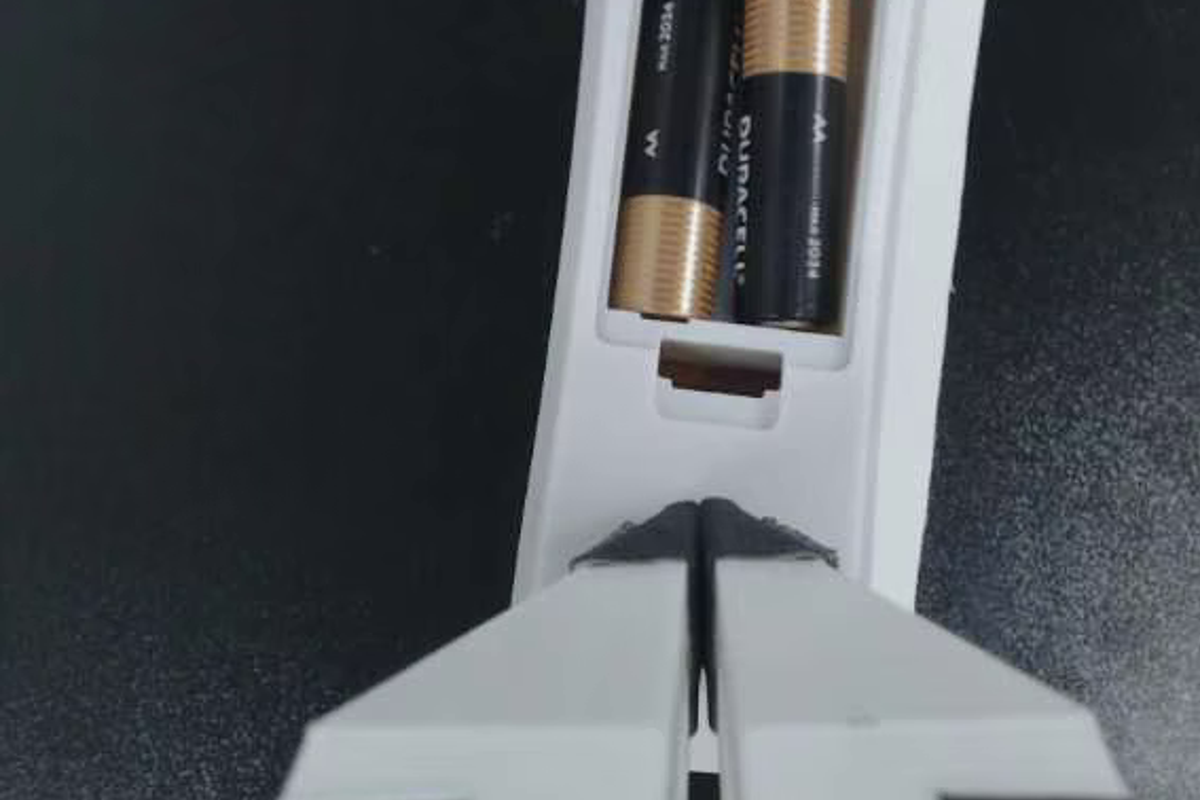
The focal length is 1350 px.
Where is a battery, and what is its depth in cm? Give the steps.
Pixel: (680, 144)
Opposite edges: (629, 139), (734, 151)
Size in pixels = √((734 - 629)² + (151 - 139)²) = 106 px
True size ≈ 1.5 cm
Depth = focal length · true size / size in pixels = 1350 · 1.5 / 106 = 19.1 cm
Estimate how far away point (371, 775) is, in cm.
6.4
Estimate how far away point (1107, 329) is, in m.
0.202
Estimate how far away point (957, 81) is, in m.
0.194
